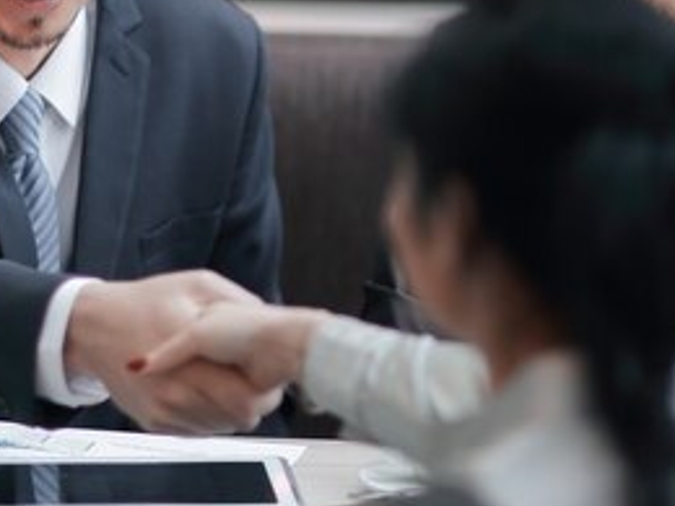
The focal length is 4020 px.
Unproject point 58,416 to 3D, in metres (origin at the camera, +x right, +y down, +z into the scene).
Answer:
(-0.24, 0.14, 3.42)

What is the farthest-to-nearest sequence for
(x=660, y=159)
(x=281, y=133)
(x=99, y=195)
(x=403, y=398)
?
(x=281, y=133) → (x=99, y=195) → (x=403, y=398) → (x=660, y=159)

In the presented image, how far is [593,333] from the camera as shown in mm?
1960

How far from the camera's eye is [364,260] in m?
4.66

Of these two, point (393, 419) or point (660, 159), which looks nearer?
point (660, 159)

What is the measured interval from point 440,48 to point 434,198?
0.25 ft

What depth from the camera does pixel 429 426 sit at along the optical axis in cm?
260

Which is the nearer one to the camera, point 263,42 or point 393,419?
point 393,419

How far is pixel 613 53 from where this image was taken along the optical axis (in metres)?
1.97

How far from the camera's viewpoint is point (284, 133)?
4.65 m

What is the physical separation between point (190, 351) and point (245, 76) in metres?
1.09

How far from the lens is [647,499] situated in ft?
6.43

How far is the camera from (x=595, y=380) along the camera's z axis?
6.47 feet

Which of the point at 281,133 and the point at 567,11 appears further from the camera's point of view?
the point at 281,133

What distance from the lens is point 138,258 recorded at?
3968 mm

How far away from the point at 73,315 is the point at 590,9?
131 cm

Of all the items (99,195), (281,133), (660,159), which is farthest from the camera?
(281,133)

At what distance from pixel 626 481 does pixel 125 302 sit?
124 cm

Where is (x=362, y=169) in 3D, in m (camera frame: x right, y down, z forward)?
(0.03, -0.10, 4.63)

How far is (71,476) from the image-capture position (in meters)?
3.31

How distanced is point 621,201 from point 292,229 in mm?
2762

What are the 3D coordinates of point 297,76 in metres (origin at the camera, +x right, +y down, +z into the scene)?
(-0.05, -0.20, 4.65)

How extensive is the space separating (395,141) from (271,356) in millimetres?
950
